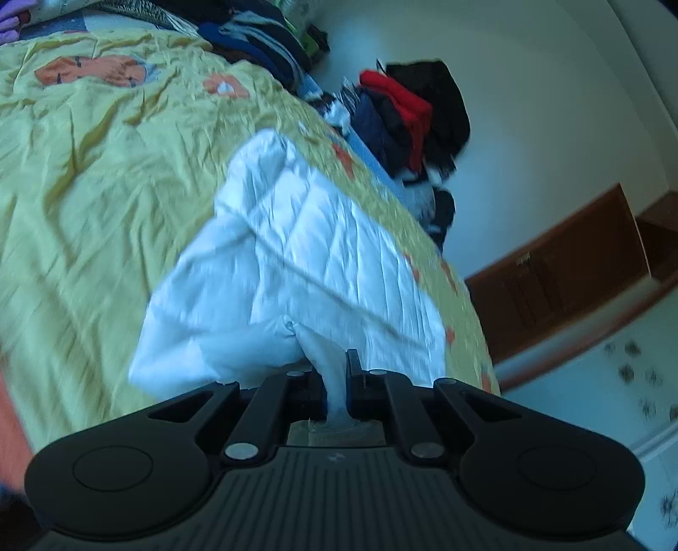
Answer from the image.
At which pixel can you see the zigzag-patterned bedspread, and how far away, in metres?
I can't tell, because I don't see any zigzag-patterned bedspread.

